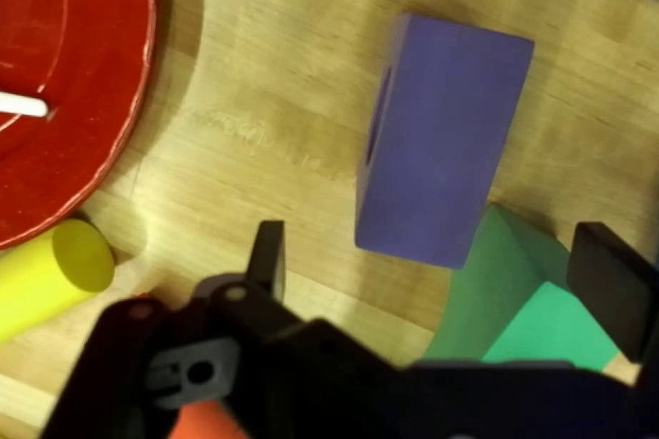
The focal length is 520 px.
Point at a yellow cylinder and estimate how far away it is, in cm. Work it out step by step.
Position in the image: (23, 287)
Edge pixels: (4, 254), (42, 323)
Apparent span = √((42 - 4)² + (323 - 254)²) = 79 px
Physical span ≈ 3.6 cm
Distance = focal length · physical span / apparent span = 520 · 3.6 / 79 = 23.7 cm
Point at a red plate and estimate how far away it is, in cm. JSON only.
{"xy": [99, 112], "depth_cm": 22.4}
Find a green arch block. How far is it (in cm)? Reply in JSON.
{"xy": [495, 289], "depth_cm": 19.6}
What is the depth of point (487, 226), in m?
0.23
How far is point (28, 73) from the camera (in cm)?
23.6
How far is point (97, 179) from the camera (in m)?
0.23
